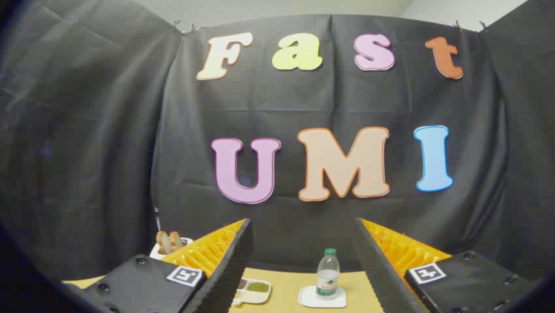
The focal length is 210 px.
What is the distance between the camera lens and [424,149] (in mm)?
661

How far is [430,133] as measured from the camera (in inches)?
25.99

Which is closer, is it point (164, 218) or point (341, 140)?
point (341, 140)

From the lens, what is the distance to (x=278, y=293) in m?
0.54

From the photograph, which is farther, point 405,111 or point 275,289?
point 405,111

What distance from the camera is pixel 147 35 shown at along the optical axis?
34.71 inches

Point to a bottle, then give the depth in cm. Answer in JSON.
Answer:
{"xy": [328, 273], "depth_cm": 47.5}

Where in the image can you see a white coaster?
(313, 300)

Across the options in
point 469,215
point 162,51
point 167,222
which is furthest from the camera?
point 162,51

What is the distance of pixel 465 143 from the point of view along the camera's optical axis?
2.000ft

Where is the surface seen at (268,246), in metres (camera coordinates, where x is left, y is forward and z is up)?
(0.046, 0.767, -0.403)

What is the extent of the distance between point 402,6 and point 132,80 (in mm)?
2398

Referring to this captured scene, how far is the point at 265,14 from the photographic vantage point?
168.8cm

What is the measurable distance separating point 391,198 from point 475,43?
1.07 meters

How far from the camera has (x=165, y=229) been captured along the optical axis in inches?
34.61

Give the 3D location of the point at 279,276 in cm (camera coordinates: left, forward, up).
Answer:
(1.1, 66.5, -50.0)

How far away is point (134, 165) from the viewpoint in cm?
86.0

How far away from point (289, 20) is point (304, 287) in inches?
53.95

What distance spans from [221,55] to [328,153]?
79.1 centimetres
